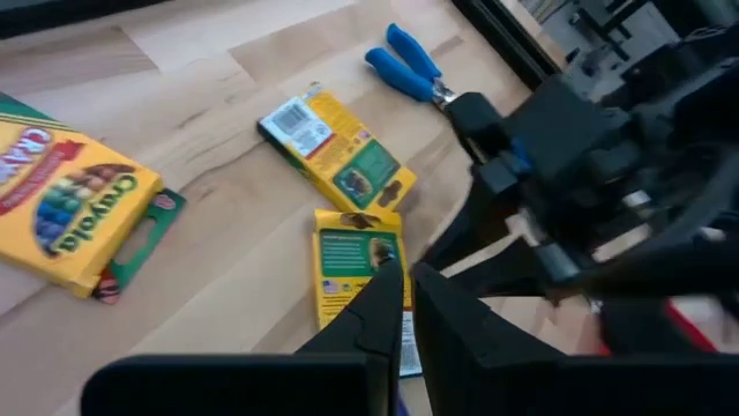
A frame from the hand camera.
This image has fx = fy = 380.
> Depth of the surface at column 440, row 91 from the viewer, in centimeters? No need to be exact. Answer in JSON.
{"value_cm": 38}
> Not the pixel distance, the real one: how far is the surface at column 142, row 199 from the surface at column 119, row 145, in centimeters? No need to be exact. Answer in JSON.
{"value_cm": 4}
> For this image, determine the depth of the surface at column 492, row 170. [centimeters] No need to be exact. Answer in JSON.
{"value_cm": 22}
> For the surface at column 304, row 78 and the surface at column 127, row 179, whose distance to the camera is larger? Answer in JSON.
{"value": "surface at column 304, row 78"}
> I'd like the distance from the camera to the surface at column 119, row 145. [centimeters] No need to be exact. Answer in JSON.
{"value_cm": 22}
